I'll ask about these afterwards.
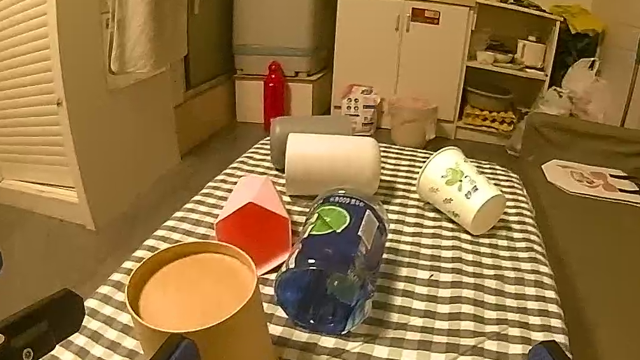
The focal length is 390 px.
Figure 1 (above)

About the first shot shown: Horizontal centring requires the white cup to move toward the left.
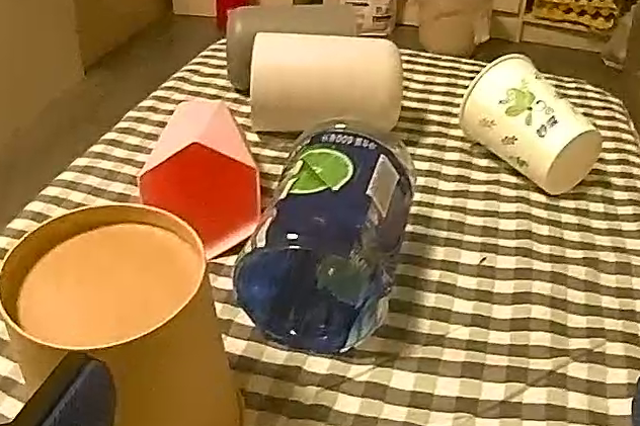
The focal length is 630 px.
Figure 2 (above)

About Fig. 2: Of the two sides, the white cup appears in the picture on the right.
